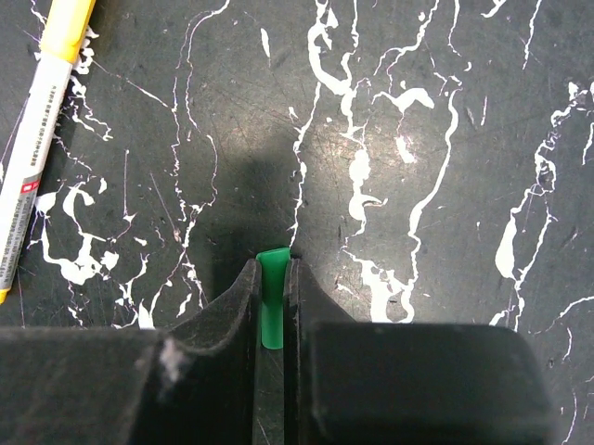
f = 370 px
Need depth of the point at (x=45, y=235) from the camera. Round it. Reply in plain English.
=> Roughly 15 cm.
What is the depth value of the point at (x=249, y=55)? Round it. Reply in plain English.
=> It's roughly 14 cm from the lens.
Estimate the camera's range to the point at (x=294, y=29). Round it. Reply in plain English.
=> Its depth is about 14 cm.
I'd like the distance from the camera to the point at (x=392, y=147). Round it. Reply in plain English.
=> I'd estimate 15 cm.
